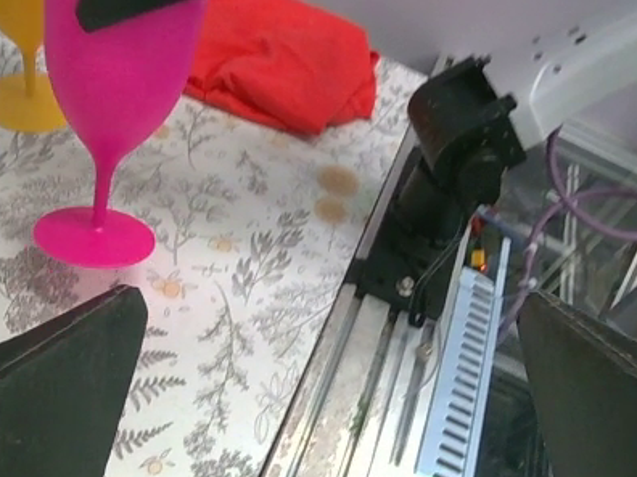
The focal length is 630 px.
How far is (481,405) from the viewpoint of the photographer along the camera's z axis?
0.45 metres

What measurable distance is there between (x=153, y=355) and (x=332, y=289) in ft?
0.47

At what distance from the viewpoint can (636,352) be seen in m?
0.10

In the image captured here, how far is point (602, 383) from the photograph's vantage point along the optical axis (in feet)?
0.34

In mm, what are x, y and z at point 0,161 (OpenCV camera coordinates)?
(-239, -58, 475)

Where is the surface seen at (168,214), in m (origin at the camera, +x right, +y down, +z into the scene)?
(-0.116, -0.019, 0.487)

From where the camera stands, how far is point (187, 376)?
40.5 cm

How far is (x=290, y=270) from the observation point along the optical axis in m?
0.48

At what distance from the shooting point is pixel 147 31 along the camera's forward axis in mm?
313

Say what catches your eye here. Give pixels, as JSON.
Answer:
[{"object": "magenta wine glass", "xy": [121, 42]}]

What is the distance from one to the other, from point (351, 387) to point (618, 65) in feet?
0.94

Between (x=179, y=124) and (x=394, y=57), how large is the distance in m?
0.35

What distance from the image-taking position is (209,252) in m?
0.47

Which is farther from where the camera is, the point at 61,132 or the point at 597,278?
the point at 597,278

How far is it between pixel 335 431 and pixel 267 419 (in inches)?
1.78

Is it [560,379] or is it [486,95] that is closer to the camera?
[560,379]

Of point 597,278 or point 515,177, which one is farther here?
point 515,177

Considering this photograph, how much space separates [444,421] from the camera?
0.44 meters
